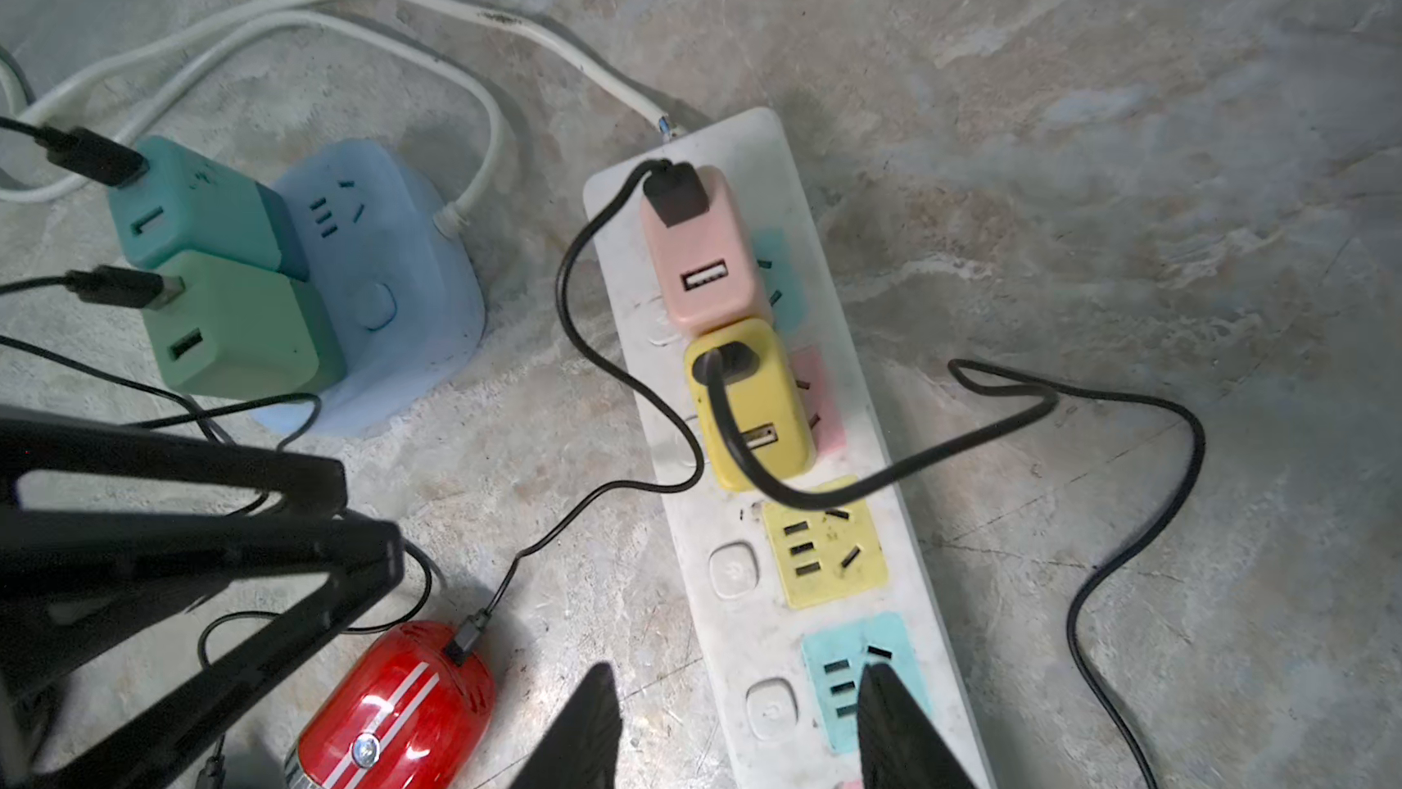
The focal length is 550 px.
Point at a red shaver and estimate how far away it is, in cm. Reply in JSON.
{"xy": [395, 741], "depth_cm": 19.8}
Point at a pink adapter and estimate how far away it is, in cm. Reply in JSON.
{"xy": [698, 253], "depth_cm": 14.9}
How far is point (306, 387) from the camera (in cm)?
20.5
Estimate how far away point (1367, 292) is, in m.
0.19
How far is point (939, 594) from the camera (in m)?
0.20
